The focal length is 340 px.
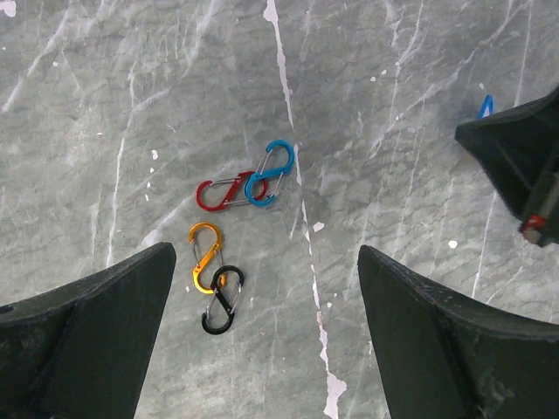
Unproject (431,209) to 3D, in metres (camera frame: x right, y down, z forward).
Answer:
(0.122, -0.001, 0.271)

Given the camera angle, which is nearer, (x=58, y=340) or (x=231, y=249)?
(x=58, y=340)

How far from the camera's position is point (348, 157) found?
0.855 feet

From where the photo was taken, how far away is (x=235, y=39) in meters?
0.25

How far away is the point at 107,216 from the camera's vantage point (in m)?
0.24

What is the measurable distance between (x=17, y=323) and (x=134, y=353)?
5.9 centimetres

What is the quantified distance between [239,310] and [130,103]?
16.7 cm

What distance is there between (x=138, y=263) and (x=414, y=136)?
229mm

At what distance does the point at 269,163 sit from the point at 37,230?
16.6 centimetres

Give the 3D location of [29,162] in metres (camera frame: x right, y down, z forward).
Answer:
(-0.169, -0.033, 0.229)

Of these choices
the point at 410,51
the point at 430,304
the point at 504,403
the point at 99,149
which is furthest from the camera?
the point at 410,51

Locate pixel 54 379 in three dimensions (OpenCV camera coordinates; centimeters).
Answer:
(-4.9, 3.7, 7.4)

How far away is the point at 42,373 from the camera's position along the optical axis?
71 mm

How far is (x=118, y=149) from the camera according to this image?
0.24m

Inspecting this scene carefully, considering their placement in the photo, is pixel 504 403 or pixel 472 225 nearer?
pixel 504 403

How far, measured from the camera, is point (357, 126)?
262 millimetres

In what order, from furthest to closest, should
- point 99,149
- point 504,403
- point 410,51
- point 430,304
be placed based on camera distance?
1. point 410,51
2. point 99,149
3. point 430,304
4. point 504,403

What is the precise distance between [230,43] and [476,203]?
23.0 centimetres

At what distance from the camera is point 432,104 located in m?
0.27

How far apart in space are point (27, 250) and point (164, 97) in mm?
141

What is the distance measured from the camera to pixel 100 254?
0.24 m

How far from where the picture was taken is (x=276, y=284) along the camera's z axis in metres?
0.25

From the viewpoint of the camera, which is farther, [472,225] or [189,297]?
[472,225]
